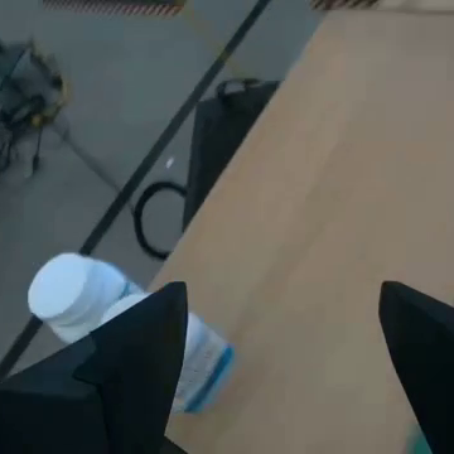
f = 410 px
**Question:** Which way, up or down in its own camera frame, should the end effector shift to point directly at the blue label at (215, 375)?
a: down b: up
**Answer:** a

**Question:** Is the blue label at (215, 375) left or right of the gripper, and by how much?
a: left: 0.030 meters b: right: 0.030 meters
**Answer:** a

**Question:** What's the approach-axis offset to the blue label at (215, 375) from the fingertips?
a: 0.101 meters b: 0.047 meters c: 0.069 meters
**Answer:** a

